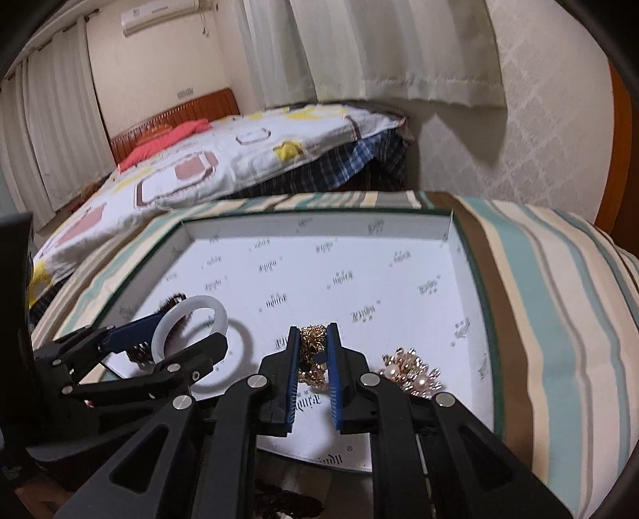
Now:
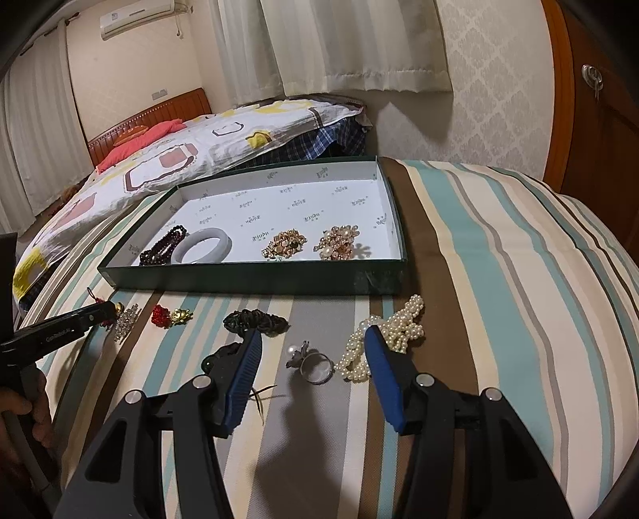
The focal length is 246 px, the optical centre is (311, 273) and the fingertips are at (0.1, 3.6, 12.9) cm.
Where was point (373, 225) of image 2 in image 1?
[451, 340]
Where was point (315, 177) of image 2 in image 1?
[365, 231]
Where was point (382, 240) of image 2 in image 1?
[462, 371]
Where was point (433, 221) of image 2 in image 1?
[522, 331]
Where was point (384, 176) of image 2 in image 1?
[466, 248]
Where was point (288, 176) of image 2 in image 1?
[328, 225]
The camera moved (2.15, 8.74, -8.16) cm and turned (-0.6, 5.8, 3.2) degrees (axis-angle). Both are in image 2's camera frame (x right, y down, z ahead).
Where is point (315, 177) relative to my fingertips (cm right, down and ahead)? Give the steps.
Match in image 1: (365, 231)
Lens distortion: too large to triangulate
Depth by eye ≈ 32.5 cm
Right of the camera ≈ 0.6 cm
Down from the camera ≈ -13.5 cm
From the fingertips = (right, down, depth) - fingertips = (0.6, -13.5, 32.5) - (0.1, 3.6, 12.9) = (0.5, -17.1, 19.6) cm
Between the fingers? no
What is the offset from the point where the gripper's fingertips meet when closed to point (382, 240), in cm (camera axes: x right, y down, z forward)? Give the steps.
Match in image 1: (462, 371)
Lens distortion: too large to triangulate
Depth by eye ≈ 21.8 cm
Right of the camera ≈ 6.6 cm
Down from the camera ≈ -3.1 cm
From the fingertips = (right, down, depth) - fingertips = (6.6, -3.1, 21.8) - (0.1, 3.6, 12.9) = (6.5, -6.7, 8.9) cm
Between the fingers? no
